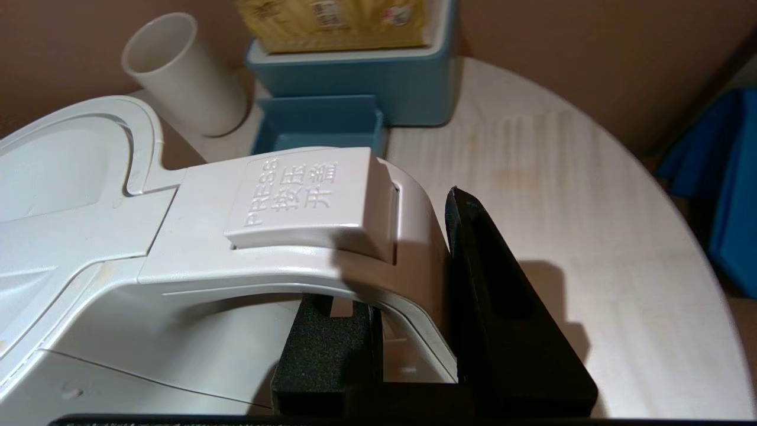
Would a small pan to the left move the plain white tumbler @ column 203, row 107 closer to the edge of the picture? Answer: no
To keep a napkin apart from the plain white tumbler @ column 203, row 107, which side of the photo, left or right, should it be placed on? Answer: right
